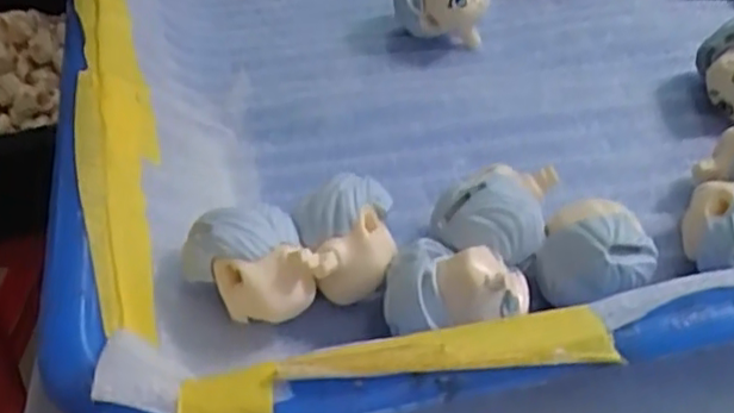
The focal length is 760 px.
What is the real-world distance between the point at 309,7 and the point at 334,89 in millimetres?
41

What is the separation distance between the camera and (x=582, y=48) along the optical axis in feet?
0.77

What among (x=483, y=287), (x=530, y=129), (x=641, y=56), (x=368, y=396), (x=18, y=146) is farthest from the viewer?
(x=18, y=146)

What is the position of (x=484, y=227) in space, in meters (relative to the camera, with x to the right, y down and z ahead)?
(0.025, 0.005, 0.161)

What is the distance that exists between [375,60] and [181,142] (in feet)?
0.22

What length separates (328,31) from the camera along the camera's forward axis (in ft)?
0.79

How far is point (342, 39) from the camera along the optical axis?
0.780 ft

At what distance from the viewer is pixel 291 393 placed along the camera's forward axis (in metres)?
0.12

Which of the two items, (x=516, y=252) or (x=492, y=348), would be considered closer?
(x=492, y=348)

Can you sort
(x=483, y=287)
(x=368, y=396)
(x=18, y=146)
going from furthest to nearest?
(x=18, y=146) > (x=483, y=287) > (x=368, y=396)

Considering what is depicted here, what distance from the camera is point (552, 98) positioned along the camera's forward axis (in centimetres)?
21.7

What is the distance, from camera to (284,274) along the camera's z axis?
150 millimetres

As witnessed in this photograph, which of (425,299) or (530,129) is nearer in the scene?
(425,299)

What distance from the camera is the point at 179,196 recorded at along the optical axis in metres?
0.18

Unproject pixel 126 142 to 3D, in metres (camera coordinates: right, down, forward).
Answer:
(-0.055, -0.015, 0.173)

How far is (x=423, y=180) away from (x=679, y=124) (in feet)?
0.25

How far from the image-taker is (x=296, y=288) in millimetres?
152

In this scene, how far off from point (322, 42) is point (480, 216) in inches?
3.94

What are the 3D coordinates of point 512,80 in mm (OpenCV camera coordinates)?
(42, -36, 222)

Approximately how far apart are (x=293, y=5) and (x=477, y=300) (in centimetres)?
14.5

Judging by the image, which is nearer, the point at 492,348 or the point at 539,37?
the point at 492,348

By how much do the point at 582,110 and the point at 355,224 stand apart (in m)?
0.09

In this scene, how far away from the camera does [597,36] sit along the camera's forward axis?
237 mm
